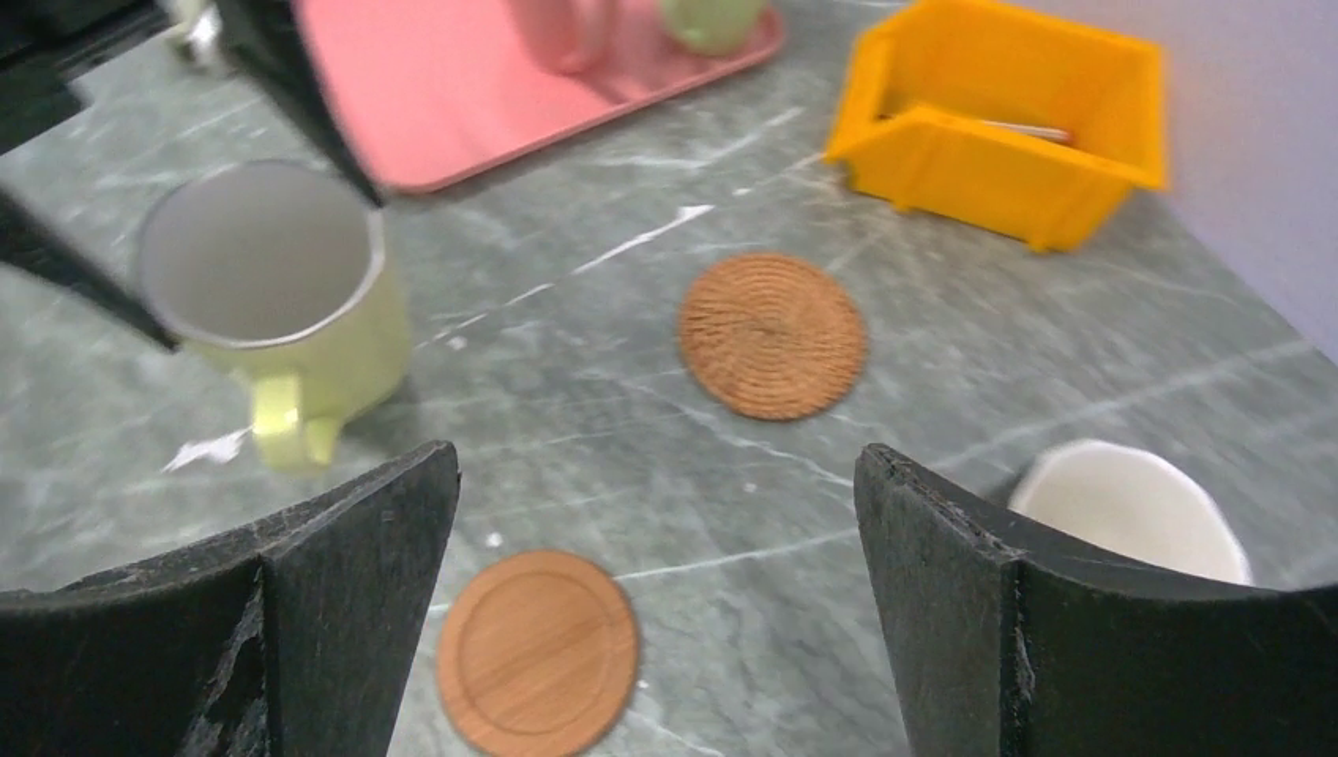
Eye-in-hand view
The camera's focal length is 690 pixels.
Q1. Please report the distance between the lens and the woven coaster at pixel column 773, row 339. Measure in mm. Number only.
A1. 388

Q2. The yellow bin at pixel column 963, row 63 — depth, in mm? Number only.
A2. 454

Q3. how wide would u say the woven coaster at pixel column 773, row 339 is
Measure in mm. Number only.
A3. 107

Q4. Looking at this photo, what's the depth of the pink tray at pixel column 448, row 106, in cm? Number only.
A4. 44.8

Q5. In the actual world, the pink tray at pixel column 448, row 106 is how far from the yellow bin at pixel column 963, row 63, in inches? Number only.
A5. 13.5

